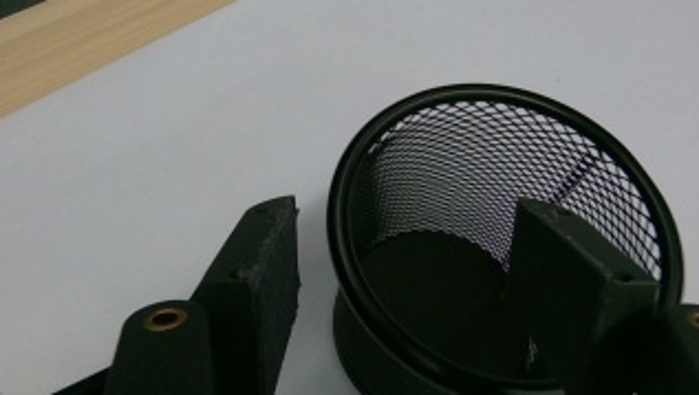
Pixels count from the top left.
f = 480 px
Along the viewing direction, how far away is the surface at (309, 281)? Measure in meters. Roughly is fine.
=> 0.21 meters
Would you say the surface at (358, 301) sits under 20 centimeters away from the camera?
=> Yes
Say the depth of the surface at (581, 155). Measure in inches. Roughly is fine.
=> 6 inches
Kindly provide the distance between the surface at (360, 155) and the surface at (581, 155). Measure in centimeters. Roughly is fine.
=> 7 centimeters
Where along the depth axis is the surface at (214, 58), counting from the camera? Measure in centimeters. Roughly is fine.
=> 28 centimeters
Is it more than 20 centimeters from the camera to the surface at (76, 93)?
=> Yes
